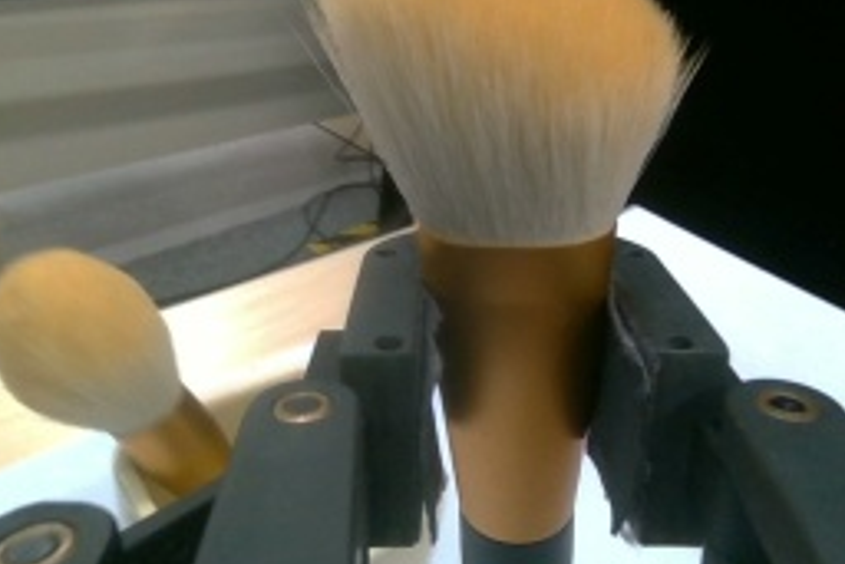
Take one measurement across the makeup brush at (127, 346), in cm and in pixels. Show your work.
True size ≈ 3.5 cm
Endpoints: (80, 423), (153, 305)
Size in pixels = √((153 − 80)² + (423 − 305)²) = 139 px
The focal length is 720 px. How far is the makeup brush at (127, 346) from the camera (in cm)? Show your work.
Depth = focal length × true size ÷ size in pixels = 720 × 3.5 ÷ 139 = 18.1 cm
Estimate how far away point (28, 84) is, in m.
1.280
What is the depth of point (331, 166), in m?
2.044
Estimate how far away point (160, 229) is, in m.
1.710
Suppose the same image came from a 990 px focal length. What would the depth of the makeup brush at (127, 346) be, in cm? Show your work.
Depth = focal length × true size ÷ size in pixels = 990 × 3.5 ÷ 139 = 24.9 cm
